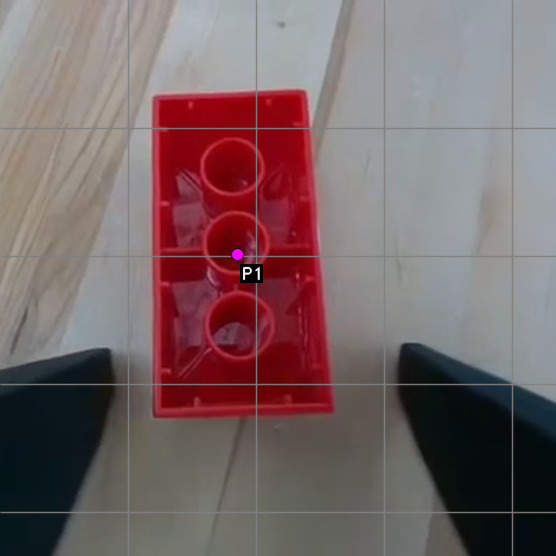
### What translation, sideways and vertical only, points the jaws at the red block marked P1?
0.004 meters left and 0.027 meters up, roughly.

